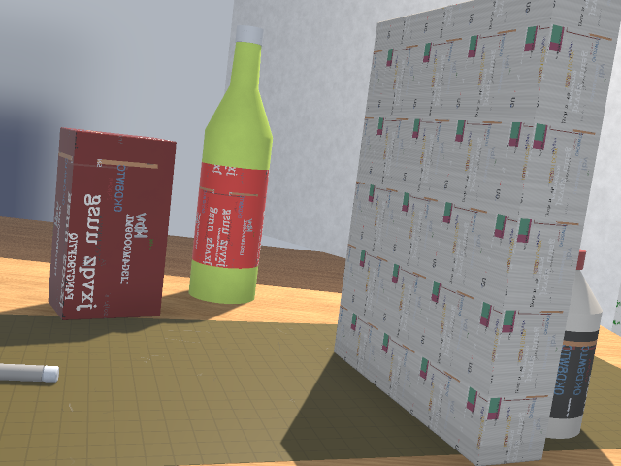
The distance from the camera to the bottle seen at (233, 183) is 71.5 cm.
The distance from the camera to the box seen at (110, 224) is 61.1 cm.
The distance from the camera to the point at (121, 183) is 61.0 cm.
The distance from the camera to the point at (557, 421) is 47.4 cm.
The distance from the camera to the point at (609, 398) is 57.6 cm.
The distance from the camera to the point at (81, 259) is 60.2 cm.
